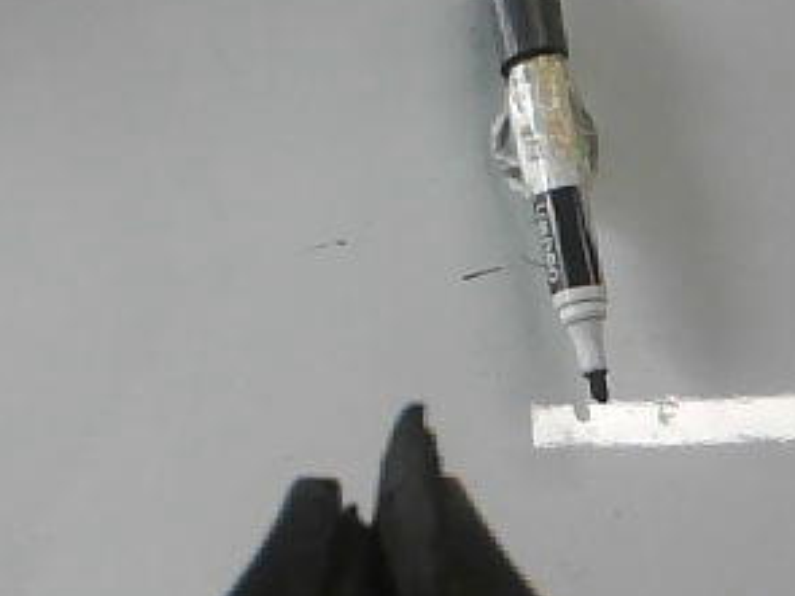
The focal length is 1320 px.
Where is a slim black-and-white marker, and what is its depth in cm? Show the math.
Position in the image: (548, 168)
Opposite edges: (500, 168), (597, 163)
Size in pixels = √((597 − 500)² + (168 − 163)²) = 97 px
Real size ≈ 2.7 cm
Depth = focal length × real size ÷ size in pixels = 1320 × 2.7 ÷ 97 = 36.7 cm
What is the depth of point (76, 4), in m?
0.398
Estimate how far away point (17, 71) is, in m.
0.394
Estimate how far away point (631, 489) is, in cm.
36.7
